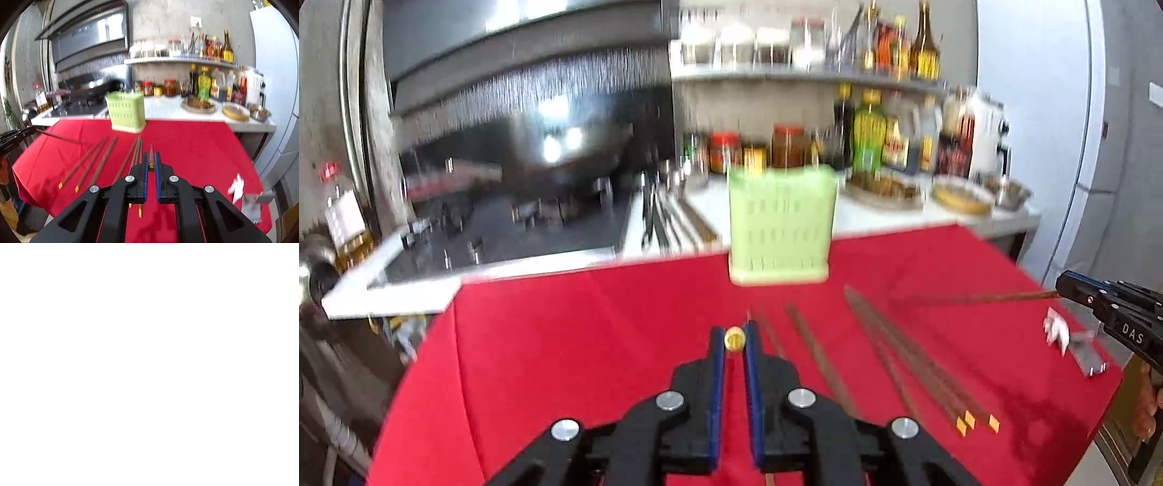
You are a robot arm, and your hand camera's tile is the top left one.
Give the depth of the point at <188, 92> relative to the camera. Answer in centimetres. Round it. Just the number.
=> 77
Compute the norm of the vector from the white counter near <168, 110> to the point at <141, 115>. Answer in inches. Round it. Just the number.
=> 9
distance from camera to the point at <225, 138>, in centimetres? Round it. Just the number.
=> 36
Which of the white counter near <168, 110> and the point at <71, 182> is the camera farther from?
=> white counter near <168, 110>
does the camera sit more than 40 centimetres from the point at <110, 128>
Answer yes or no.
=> yes
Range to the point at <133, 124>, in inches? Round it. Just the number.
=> 17
